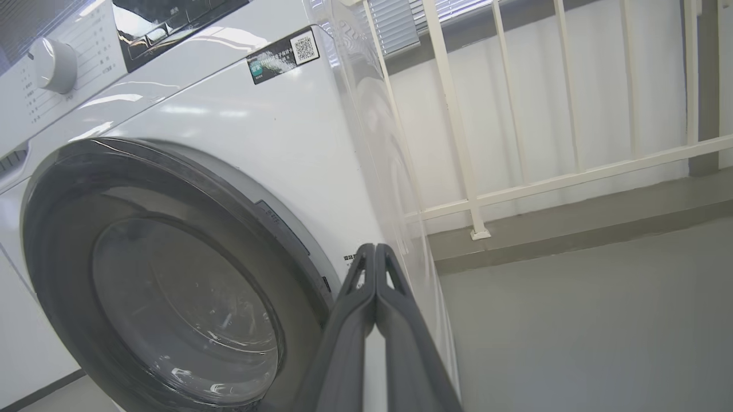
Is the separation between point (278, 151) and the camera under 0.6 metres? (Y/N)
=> Y
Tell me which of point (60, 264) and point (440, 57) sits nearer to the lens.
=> point (60, 264)
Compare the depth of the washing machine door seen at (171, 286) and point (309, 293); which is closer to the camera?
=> point (309, 293)
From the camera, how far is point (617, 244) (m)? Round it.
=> 0.90
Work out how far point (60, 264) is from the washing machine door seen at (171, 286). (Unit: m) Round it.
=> 0.13
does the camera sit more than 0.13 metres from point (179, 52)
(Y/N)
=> Y
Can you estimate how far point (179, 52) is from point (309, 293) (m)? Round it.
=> 0.25
